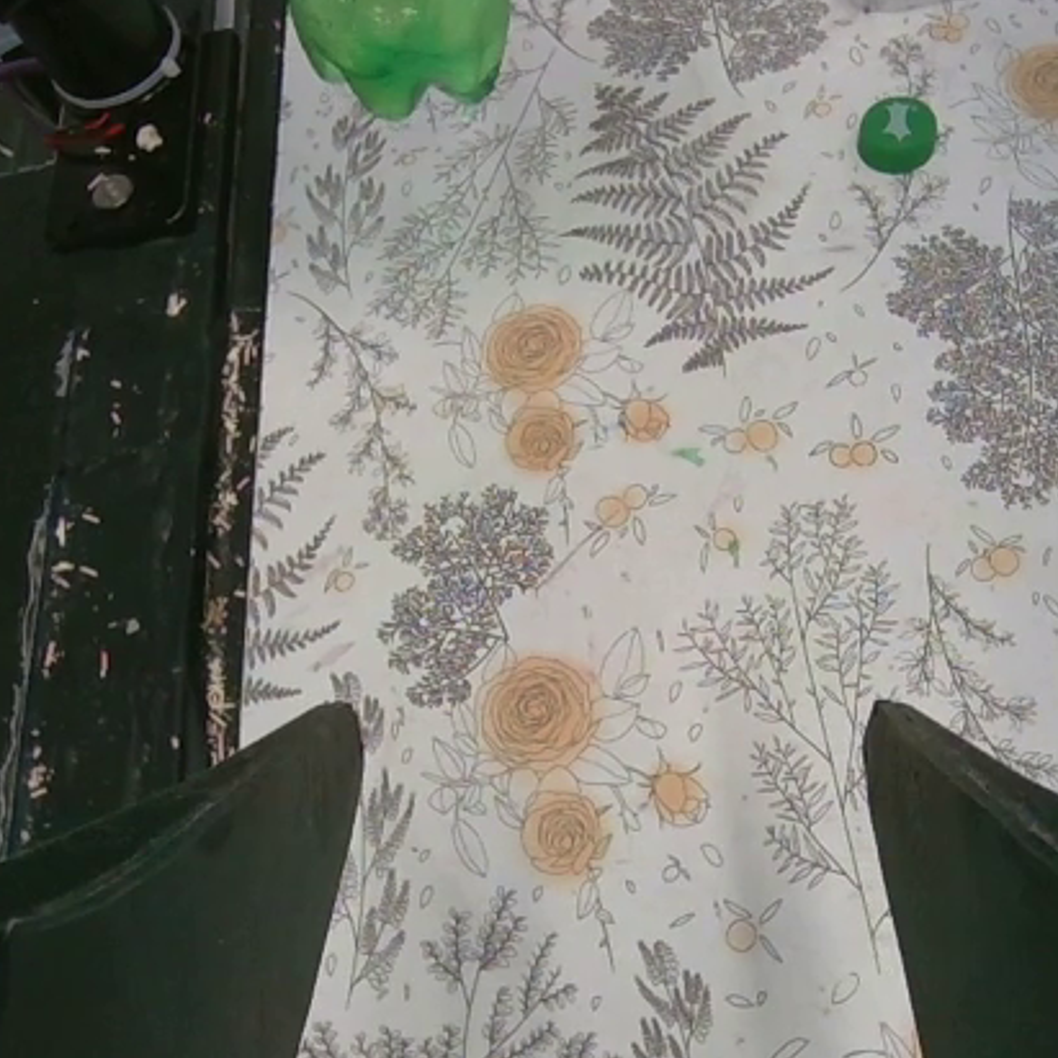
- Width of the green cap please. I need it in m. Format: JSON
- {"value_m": 0.030}
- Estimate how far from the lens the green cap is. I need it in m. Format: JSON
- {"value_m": 0.393}
